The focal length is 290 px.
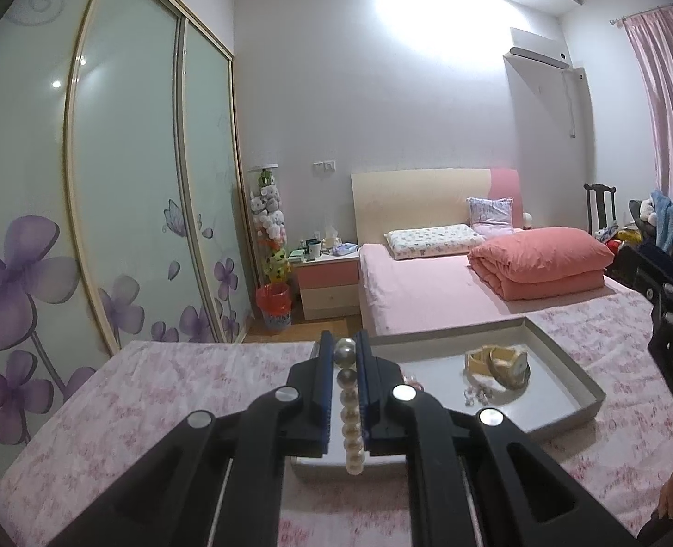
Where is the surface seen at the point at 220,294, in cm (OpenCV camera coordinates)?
(-73.1, 13.2, 169.3)

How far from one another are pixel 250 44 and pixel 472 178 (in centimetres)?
225.4

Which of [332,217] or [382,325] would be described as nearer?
[382,325]

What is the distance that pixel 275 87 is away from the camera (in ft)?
6.35

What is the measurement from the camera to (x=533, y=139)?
196.1 centimetres

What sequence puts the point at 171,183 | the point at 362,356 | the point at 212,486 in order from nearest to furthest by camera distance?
the point at 212,486 → the point at 362,356 → the point at 171,183

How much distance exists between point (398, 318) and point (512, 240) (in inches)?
27.88

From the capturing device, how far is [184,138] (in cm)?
125.5

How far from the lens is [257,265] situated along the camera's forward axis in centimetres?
229.0

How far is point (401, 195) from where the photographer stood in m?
2.12

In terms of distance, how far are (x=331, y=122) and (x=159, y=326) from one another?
1.87m

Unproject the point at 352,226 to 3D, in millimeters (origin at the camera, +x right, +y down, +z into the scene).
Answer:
(125, -375, 2264)

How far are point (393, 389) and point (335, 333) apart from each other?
185.1 cm

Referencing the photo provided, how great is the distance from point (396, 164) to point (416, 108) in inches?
20.80

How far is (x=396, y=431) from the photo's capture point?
0.07m

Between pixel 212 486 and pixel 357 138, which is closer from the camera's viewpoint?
pixel 212 486

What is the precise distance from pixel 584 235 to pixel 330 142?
1.88 metres

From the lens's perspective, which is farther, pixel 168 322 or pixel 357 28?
pixel 357 28

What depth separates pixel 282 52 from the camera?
72.13 inches

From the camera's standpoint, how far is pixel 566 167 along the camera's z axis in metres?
2.00

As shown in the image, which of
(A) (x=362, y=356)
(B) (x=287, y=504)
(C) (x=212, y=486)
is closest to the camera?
(C) (x=212, y=486)

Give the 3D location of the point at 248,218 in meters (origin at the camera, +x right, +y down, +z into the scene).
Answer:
(-0.711, -0.438, 2.195)

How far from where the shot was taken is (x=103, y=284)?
0.76 metres
